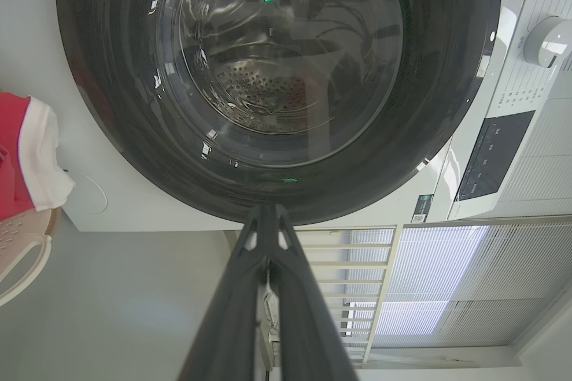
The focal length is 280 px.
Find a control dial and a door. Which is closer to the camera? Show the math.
Control dial: pixel (545, 40), depth ≈ 29.3 cm
Door: pixel (128, 137), depth ≈ 34.4 cm
Compare the depths: 29.3 < 34.4
Closer to the camera: control dial
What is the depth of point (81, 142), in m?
0.406
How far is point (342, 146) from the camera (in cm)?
37.3
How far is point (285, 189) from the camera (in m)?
0.394
